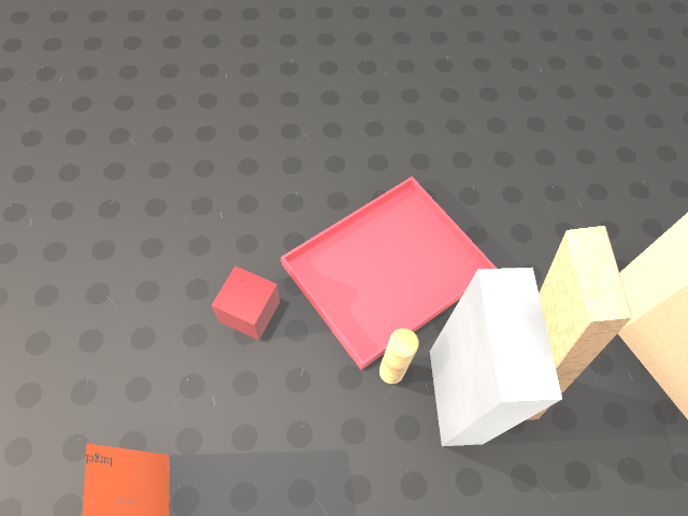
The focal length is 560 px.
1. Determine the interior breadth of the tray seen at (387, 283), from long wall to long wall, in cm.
11
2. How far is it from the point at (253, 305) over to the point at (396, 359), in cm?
12
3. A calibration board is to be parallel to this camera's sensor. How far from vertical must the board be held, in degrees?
64
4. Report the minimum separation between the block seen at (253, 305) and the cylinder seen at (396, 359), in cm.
10
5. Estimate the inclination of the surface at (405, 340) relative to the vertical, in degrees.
90
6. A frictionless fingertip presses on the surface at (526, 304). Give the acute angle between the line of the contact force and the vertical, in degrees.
0
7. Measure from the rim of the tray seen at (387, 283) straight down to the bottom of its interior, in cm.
1
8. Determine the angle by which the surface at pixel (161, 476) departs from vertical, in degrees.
19
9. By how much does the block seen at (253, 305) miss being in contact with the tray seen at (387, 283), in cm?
2
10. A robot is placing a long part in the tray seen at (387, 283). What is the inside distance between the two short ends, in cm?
14
